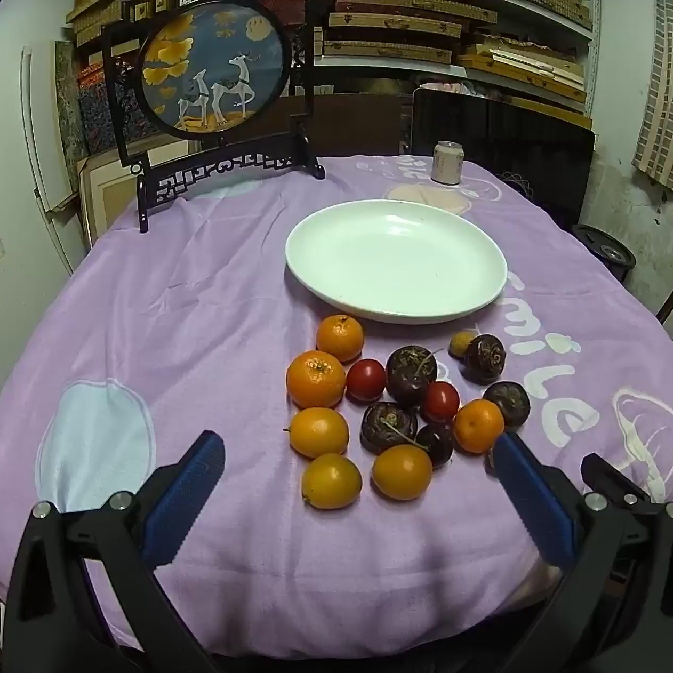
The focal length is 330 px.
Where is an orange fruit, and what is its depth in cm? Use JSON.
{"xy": [314, 376], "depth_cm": 23.3}
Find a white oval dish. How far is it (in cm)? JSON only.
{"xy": [388, 261], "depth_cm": 38.7}
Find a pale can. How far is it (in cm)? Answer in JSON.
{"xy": [447, 162], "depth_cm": 59.6}
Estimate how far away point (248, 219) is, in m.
0.48
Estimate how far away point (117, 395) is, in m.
0.23
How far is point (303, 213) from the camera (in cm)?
48.8
